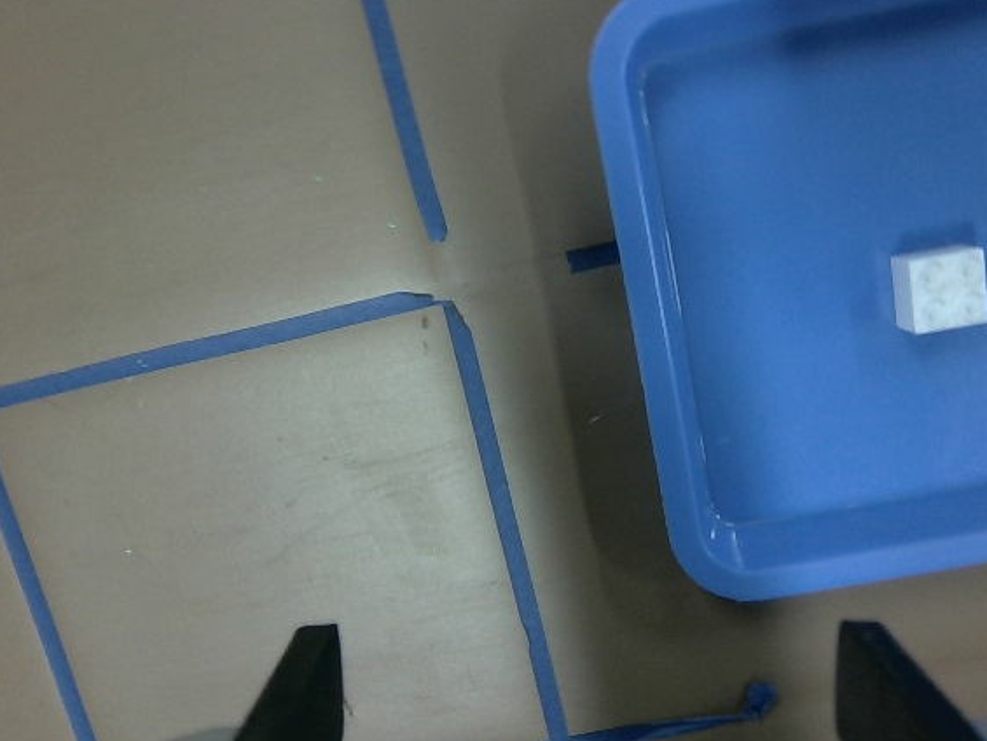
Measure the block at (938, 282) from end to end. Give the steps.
Physical size ≈ 3.5 cm
Endpoints: (934, 250), (946, 330)
Size in pixels = √((946 − 934)² + (330 − 250)²) = 81 px
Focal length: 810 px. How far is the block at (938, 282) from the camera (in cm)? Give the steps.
Distance = focal length × physical size / size in pixels = 810 × 3.5 / 81 = 35.0 cm
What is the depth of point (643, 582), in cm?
39.7
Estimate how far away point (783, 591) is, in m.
0.363
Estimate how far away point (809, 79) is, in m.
0.352
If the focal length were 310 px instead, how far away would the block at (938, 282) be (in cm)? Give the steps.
Distance = focal length × physical size / size in pixels = 310 × 3.5 / 81 = 13.4 cm
